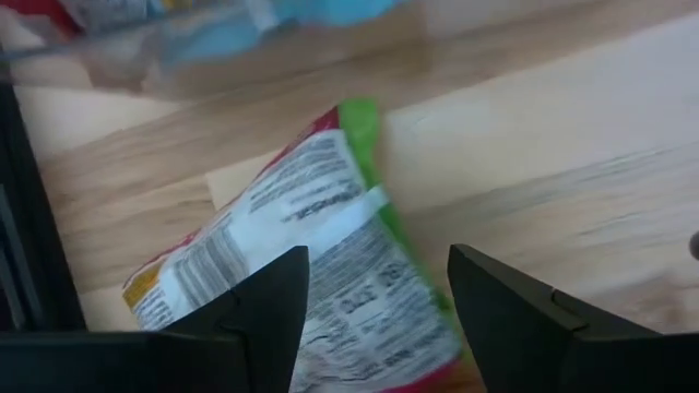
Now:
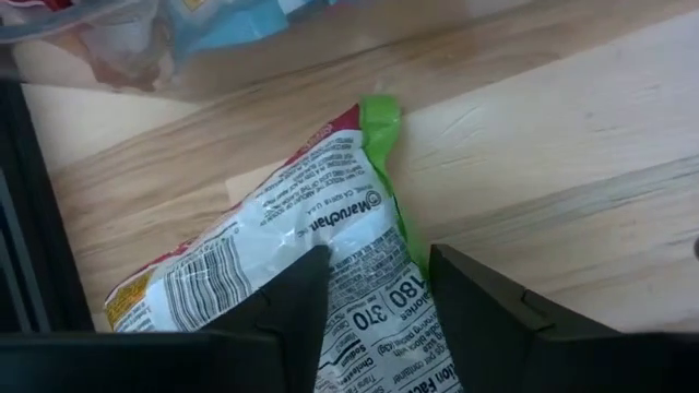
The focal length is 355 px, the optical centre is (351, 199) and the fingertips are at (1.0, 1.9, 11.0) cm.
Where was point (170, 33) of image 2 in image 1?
[159, 46]
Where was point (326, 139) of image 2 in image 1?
[309, 138]
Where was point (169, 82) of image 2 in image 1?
[156, 85]
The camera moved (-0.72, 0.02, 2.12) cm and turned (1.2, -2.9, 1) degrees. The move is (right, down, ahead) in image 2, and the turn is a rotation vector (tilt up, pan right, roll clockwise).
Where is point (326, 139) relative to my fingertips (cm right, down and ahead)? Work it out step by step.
Same point in image 1: (309, 138)
Lens distortion: small
Without the rotation = (309, 138) rotated by (-1.2, 2.9, -1) degrees = (326, 146)
Shift in y = 146 − 139 = 7 px, too small to triangulate
Depth by eye ≈ 11.2 cm
Right of the camera = (x − centre x) × depth / focal length = (326 − 351) × 11.2 / 355 = -0.8 cm
Down from the camera = (y − centre y) × depth / focal length = (139 − 199) × 11.2 / 355 = -1.9 cm
Offset = (right, down, depth) − fingertips = (-0.8, -1.9, 11.2) − (1.0, 1.9, 11.0) = (-1.8, -3.8, 0.2) cm
Between the fingers? no
